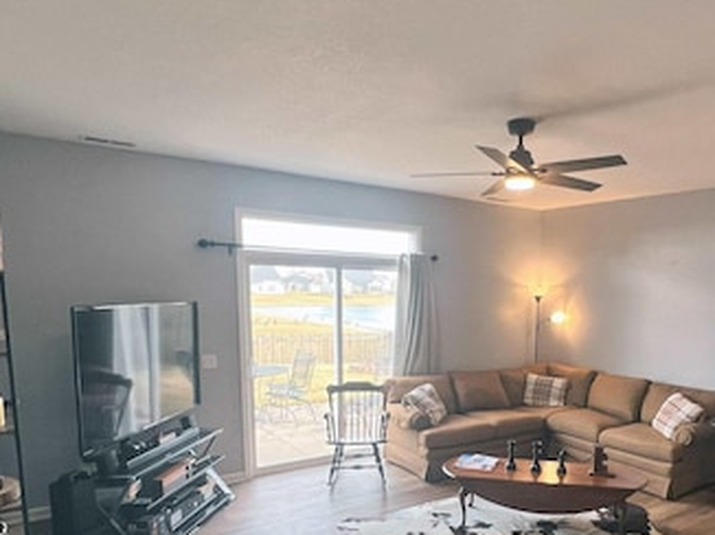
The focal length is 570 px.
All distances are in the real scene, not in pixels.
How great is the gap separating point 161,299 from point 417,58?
3.08m

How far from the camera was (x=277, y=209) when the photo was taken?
17.4 ft

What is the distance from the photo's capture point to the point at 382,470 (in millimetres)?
4835

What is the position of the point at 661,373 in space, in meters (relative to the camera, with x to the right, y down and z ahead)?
(3.09, 1.06, 5.21)

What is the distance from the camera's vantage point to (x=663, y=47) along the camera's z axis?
2.26m

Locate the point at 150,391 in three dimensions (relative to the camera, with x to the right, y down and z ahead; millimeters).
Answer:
(-1366, 889, 4136)

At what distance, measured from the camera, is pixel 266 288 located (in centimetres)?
531

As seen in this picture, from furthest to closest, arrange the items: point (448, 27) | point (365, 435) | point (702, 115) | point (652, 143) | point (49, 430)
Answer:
point (365, 435) → point (49, 430) → point (652, 143) → point (702, 115) → point (448, 27)

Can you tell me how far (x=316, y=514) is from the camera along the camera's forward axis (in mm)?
4209

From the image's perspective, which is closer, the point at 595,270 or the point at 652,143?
the point at 652,143

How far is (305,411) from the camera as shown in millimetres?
5637

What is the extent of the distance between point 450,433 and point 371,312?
1538 mm

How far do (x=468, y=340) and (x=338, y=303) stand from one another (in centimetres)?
159

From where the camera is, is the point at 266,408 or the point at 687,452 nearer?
the point at 687,452

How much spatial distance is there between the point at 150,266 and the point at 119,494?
72.1 inches

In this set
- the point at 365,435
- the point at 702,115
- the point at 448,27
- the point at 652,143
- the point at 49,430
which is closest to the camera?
the point at 448,27

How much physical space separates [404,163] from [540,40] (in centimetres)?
230

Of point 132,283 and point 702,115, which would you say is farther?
point 132,283

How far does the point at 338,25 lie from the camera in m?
2.40

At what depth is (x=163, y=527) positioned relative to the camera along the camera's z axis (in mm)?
3708

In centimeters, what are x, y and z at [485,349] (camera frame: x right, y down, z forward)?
(151, 97, 636)

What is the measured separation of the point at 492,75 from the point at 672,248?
3.53m

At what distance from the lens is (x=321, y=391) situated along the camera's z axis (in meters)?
5.65
